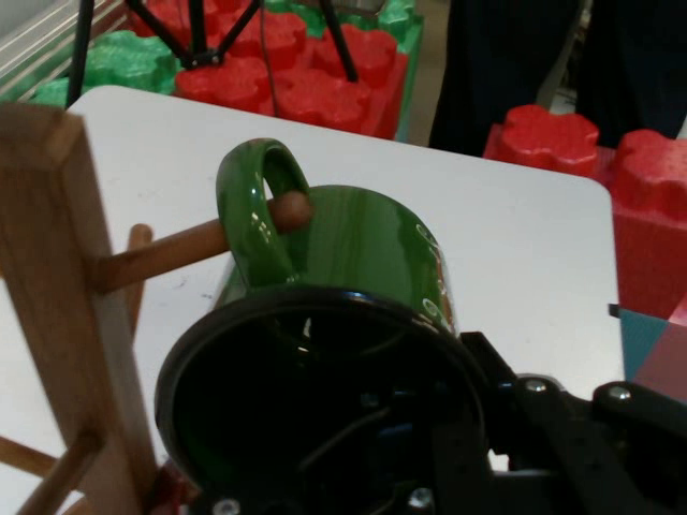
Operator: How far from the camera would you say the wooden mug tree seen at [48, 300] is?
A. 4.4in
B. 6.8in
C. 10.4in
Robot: B.
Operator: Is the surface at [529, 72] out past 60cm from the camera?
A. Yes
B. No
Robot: A.
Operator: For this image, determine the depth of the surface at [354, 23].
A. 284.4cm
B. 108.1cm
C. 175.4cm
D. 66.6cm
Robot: B.
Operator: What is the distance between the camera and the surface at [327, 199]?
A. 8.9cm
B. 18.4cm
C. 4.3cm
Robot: B.
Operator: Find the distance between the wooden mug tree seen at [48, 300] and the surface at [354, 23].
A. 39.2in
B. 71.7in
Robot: A.
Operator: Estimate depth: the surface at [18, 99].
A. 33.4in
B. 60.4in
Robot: A.
